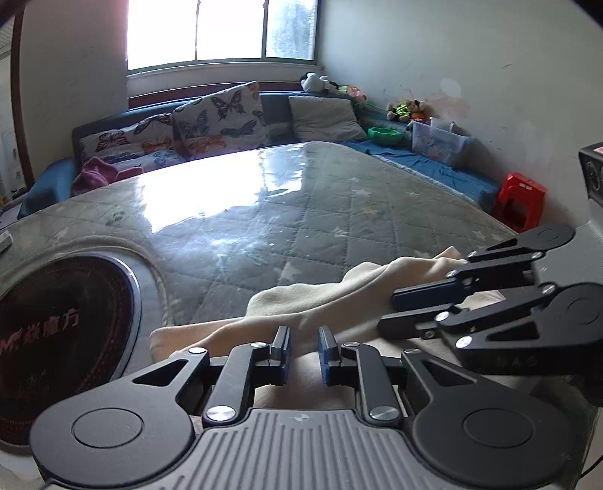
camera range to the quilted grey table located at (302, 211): 345 mm
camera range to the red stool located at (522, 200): 1318 mm
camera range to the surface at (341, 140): 2035 mm
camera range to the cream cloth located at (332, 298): 187 mm
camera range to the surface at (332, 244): 290 mm
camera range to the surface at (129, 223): 310 mm
